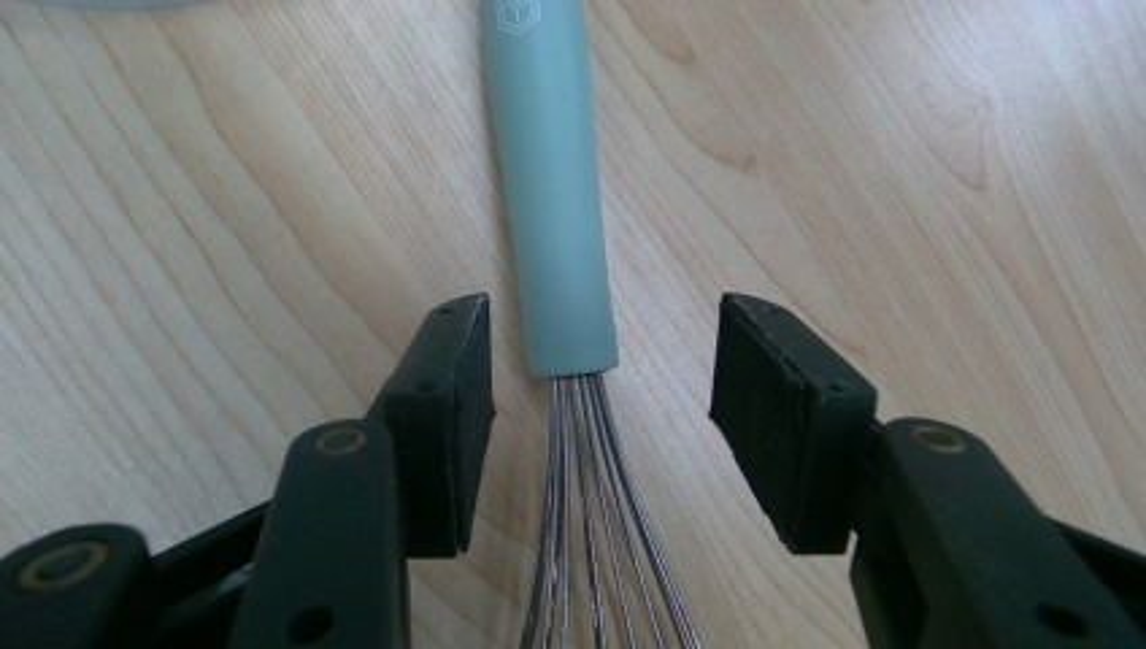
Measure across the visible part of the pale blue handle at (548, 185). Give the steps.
Actual size ≈ 2.1 cm
Edges: (505, 190), (594, 181)
Apparent size = √((594 - 505)² + (190 - 181)²) = 89 px
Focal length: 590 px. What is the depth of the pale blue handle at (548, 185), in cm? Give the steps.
Distance from the camera = focal length · actual size / apparent size = 590 · 2.1 / 89 = 13.9 cm
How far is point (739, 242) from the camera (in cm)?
16.5
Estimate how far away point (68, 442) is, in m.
0.138
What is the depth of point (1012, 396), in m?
0.185
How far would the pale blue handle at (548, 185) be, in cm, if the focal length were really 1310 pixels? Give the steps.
Distance from the camera = focal length · actual size / apparent size = 1310 · 2.1 / 89 = 30.9 cm
